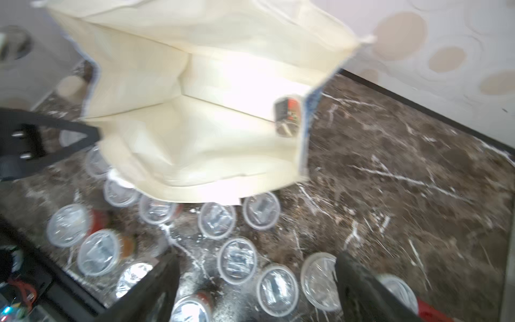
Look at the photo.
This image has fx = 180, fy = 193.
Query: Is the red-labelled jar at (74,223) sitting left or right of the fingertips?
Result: left
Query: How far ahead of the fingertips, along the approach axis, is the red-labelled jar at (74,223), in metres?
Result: ~0.179 metres
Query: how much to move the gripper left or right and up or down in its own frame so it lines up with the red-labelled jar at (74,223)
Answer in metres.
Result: 0.333 metres to the left, 0.154 metres down
